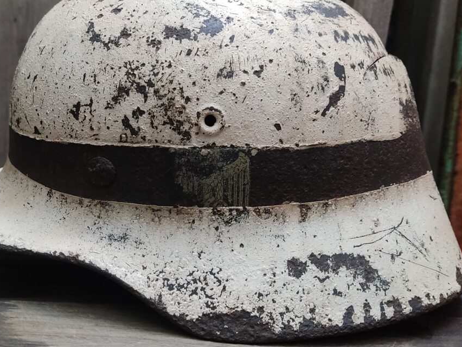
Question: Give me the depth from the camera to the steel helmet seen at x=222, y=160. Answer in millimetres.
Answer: 424 mm

